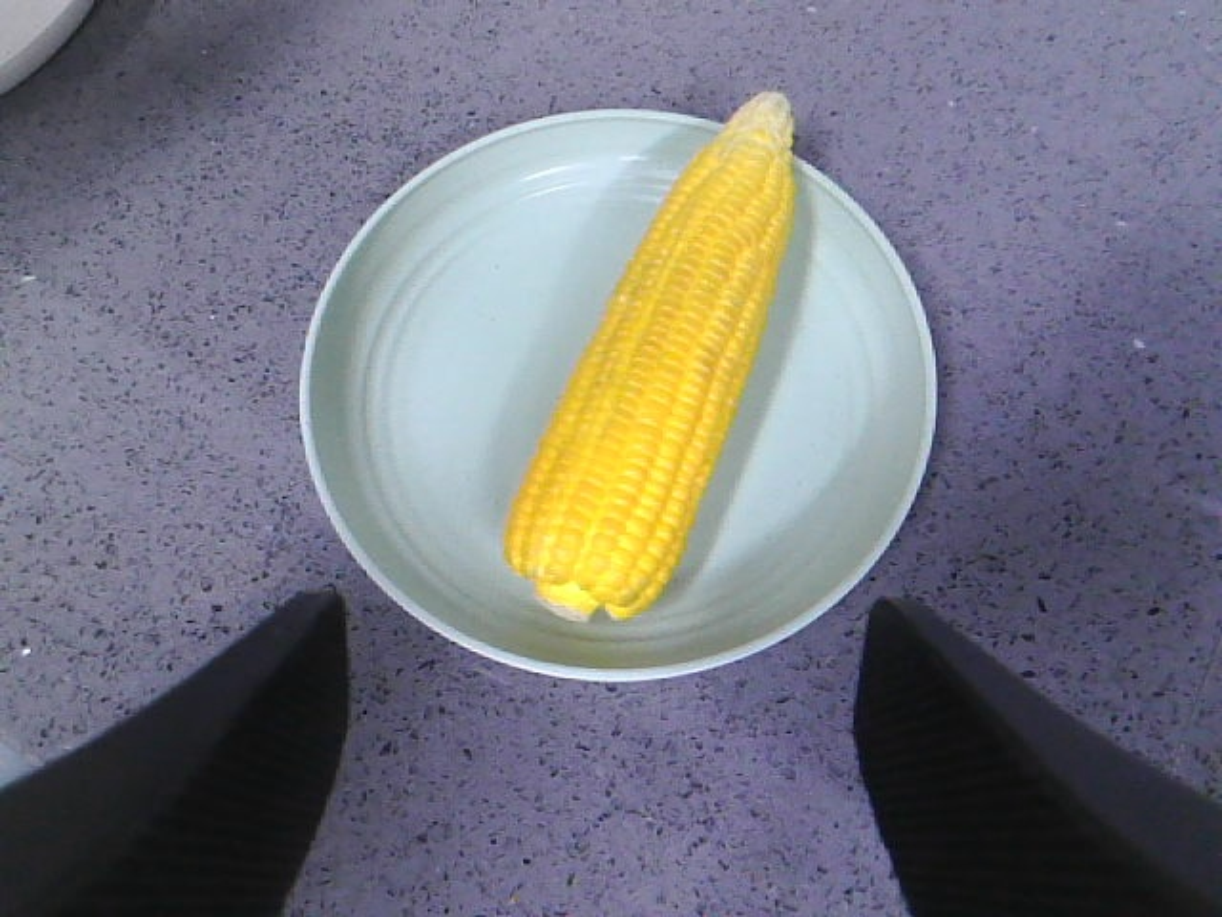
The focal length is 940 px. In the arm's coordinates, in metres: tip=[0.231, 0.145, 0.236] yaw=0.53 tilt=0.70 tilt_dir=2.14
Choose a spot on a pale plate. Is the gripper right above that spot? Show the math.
Pale plate: pixel (461, 306)
Where the gripper would land: (613, 715)
Error right in the image ≈ -0.054 m
Error up in the image ≈ 0.134 m
Image right, in the arm's axes = (cos(yaw), sin(yaw)) = (cos(0.53), sin(0.53)) = (0.863, 0.506)
Image up, in the arm's axes = (-sin(yaw), cos(yaw)) = (-0.506, 0.863)
Move = error right × image right + error up × image up = -0.054 × (0.863, 0.506) + 0.134 × (-0.506, 0.863) = (-0.114, 0.088) m
New position = tip + move = (0.231, 0.145) + (-0.114, 0.088) = (0.117, 0.233) m
Distance to move = √((-0.114)² + 0.088²) = 0.144 m
Lined up (within 0.02 m)? 0.144 ≥ 0.02, so no
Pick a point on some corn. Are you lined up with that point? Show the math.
Corn: pixel (617, 478)
Where the gripper would land: (613, 715)
Error right in the image ≈ 0.000 m
Error up in the image ≈ 0.060 m
Image right, in the arm's axes = (cos(yaw), sin(yaw)) = (cos(0.53), sin(0.53)) = (0.863, 0.506)
Image up, in the arm's axes = (-sin(yaw), cos(yaw)) = (-0.506, 0.863)
Move = error right × image right + error up × image up = 0.000 × (0.863, 0.506) + 0.060 × (-0.506, 0.863) = (-0.030, 0.052) m
New position = tip + move = (0.231, 0.145) + (-0.030, 0.052) = (0.201, 0.197) m
Distance to move = √((-0.030)² + 0.052²) = 0.060 m
Lined up (within 0.02 m)? 0.060 ≥ 0.02, so no
